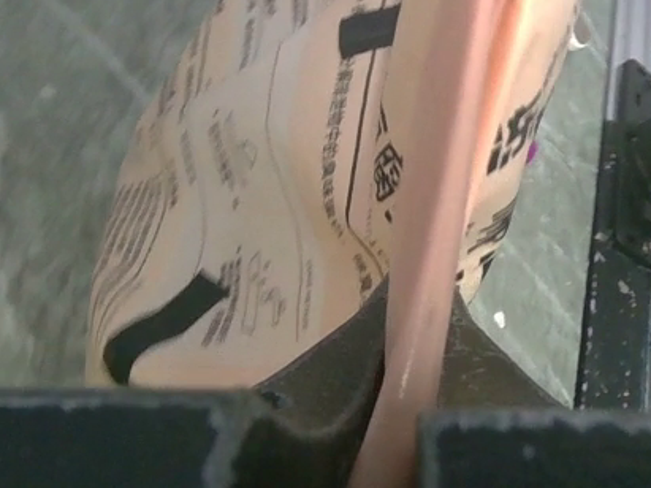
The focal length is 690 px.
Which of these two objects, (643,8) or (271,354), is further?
(643,8)

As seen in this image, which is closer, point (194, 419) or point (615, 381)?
point (194, 419)

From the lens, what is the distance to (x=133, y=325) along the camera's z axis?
0.228 m

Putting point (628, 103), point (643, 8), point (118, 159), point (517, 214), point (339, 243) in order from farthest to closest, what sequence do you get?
point (643, 8) → point (628, 103) → point (517, 214) → point (118, 159) → point (339, 243)

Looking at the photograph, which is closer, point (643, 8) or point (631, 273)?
point (631, 273)

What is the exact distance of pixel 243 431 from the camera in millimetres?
37

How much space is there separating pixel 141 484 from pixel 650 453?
0.024m

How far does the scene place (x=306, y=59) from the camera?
0.640 feet

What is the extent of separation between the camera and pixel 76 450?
0.117 ft

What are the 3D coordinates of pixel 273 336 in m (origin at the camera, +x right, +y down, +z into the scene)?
(-0.012, 0.023, 0.177)

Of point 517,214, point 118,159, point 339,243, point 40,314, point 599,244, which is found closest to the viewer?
point 339,243

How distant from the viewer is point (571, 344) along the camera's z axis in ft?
1.467

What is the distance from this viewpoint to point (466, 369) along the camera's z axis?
8.6 centimetres

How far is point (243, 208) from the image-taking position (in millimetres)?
201

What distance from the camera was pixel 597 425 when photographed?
32mm

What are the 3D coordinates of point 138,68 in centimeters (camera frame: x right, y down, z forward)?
(-8.9, -8.6, 34.9)

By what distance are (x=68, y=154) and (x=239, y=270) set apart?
0.161 metres

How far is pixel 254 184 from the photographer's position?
19.9cm

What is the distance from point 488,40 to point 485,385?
4.2cm

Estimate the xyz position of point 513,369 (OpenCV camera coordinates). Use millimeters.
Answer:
(24, 16, 86)

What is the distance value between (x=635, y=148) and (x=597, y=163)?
1.53 inches

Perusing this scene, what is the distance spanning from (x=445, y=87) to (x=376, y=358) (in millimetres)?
37

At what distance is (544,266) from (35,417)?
449mm
